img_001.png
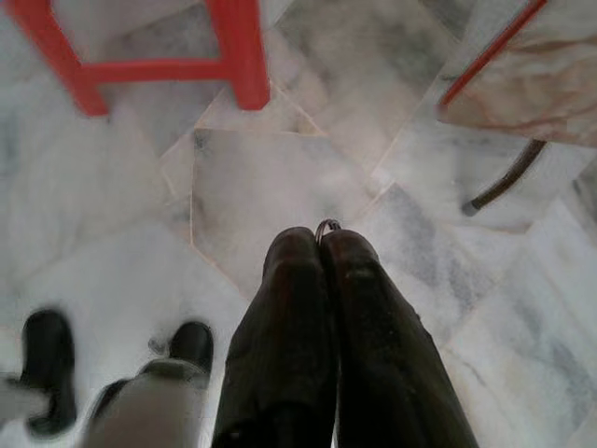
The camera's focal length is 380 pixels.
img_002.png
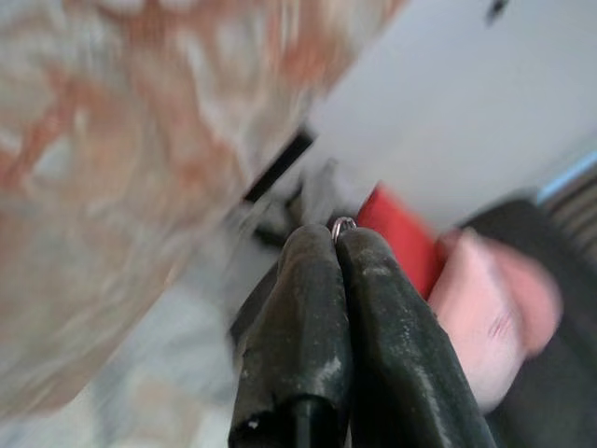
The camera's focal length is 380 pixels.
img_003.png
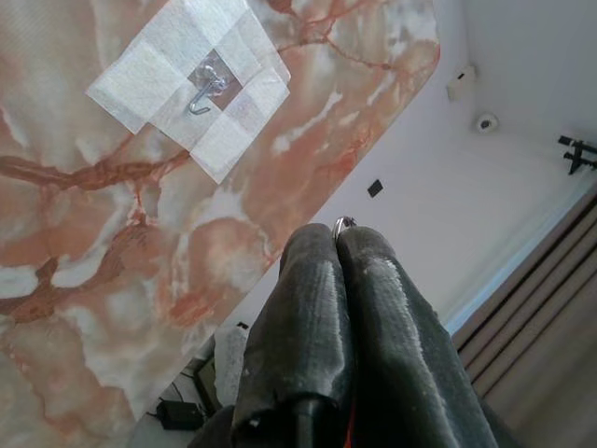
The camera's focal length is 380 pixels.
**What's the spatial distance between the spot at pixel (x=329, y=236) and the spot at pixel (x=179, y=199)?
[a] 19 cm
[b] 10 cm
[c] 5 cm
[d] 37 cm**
a

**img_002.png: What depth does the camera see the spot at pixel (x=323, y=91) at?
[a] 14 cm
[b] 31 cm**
b

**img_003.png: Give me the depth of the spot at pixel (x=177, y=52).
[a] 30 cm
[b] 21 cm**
b

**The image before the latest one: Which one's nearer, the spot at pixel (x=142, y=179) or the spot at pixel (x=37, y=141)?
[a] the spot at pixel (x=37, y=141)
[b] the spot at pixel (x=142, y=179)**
a

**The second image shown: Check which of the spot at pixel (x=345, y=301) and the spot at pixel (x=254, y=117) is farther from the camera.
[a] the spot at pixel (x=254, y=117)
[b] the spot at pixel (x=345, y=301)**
a

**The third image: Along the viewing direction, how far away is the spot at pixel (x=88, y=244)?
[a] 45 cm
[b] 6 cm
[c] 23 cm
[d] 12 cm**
c

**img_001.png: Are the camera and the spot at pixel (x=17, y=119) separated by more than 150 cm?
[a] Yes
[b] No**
b

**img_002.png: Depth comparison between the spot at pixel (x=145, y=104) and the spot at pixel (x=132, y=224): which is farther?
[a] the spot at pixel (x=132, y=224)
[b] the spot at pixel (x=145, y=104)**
a

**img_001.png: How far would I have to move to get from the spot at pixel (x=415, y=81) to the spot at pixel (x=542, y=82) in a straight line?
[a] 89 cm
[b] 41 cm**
b

